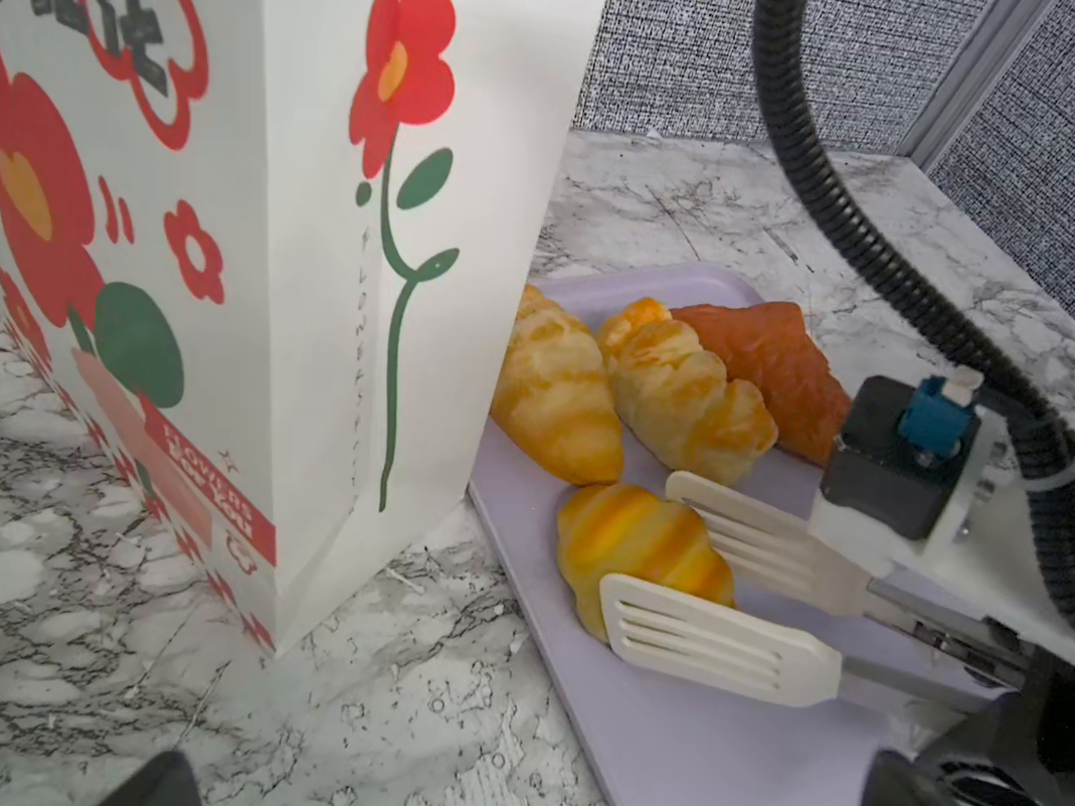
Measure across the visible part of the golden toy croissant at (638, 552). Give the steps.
Real size ~ 6.3 cm
Edges: (562, 574), (707, 533)
Size in the image = sqrt((707 - 562)**2 + (574 - 533)**2) = 151 px
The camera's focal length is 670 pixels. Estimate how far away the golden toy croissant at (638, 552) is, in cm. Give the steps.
Depth = focal length * real size / size in the image = 670 * 6.3 / 151 = 28.0 cm
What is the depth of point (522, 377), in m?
0.340
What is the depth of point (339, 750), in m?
0.251
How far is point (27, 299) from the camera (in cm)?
25.7
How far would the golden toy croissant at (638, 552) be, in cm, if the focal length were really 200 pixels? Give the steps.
Depth = focal length * real size / size in the image = 200 * 6.3 / 151 = 8.3 cm
